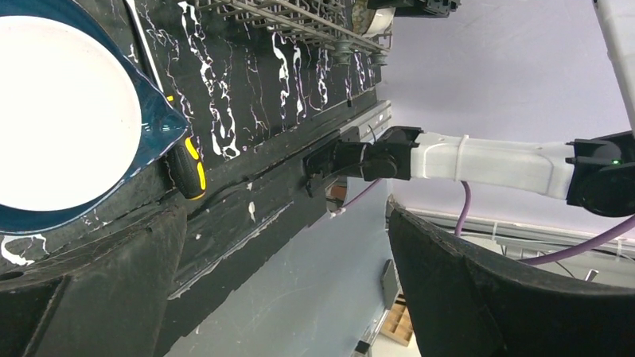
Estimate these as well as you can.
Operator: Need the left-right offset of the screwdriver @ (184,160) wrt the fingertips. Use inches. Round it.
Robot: left by 4 inches
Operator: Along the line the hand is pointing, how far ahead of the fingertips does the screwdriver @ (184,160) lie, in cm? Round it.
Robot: 13 centimetres
